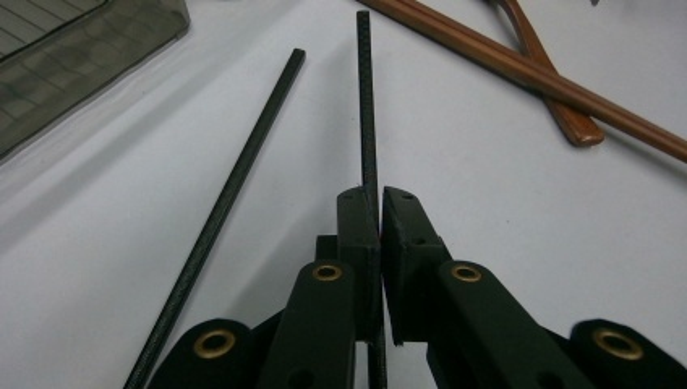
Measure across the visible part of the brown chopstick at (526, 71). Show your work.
Real size ≈ 1.3 cm
Edges: (521, 83), (532, 60)
Size in pixels = √((532 - 521)² + (83 - 60)²) = 25 px
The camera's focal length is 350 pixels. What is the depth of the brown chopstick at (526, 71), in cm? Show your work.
Distance from the camera = focal length × real size / size in pixels = 350 × 1.3 / 25 = 18.2 cm
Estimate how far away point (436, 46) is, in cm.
19.9
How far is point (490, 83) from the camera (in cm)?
18.9
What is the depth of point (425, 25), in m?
0.194
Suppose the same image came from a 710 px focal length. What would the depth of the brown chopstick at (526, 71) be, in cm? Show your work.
Distance from the camera = focal length × real size / size in pixels = 710 × 1.3 / 25 = 36.9 cm
